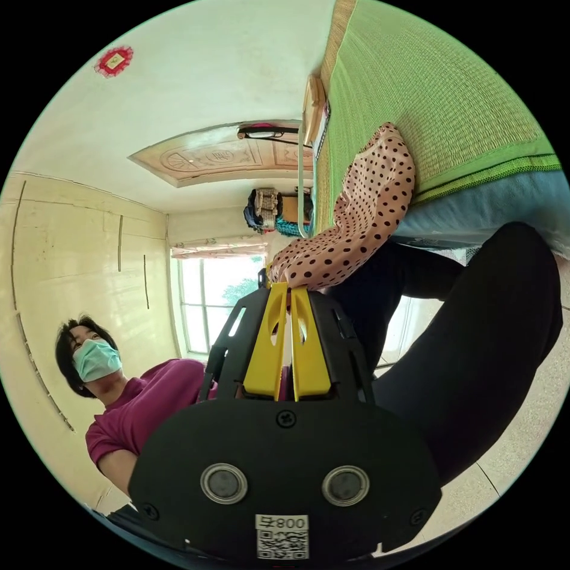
**Question:** Quick one: point (255, 145) or point (137, 298), which is farther out from the camera? Answer in a sentence.
**Answer:** Point (137, 298) sits farther back.

**Question:** What's the straight distance from point (190, 332) over to point (329, 150)? Roughly is fine. Tell me briefly.
**Answer:** Just about 4.5 metres.

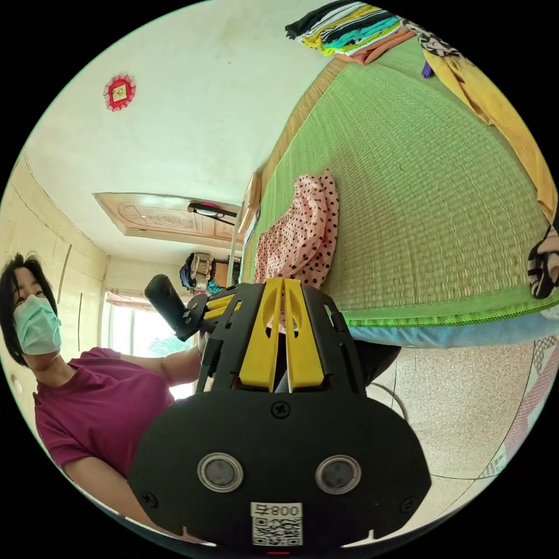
**Question:** Quick one: point (201, 158) or point (388, 230), which is farther out from the camera? Answer in a sentence.
**Answer:** Point (201, 158) sits farther back.

**Question:** What's the straight distance from point (166, 346) over to point (350, 197)? Roughly is fine. Tell me briefly.
**Answer:** Just about 3.8 metres.

